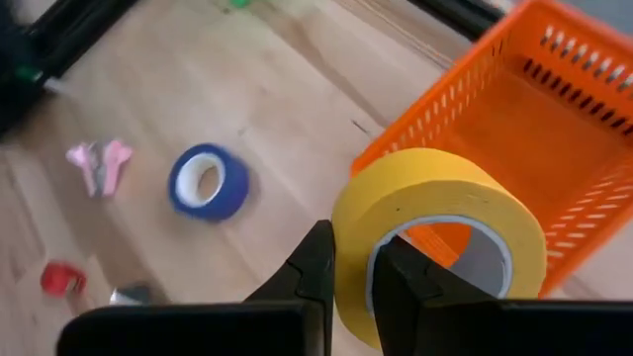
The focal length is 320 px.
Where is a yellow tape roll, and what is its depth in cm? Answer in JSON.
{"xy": [422, 186], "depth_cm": 8.0}
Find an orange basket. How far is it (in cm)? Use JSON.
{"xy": [526, 110], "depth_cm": 22.0}
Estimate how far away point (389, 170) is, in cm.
9.3
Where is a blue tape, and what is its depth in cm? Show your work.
Location: (205, 156)
Edges: (172, 169), (246, 196)
Apparent size = sqrt((246 - 172)^2 + (196 - 169)^2) = 79 px
True size: about 6.5 cm
Distance from the camera = focal length * true size / apparent size = 320 * 6.5 / 79 = 26.3 cm
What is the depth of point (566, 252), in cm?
15.5
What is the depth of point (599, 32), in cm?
16.6
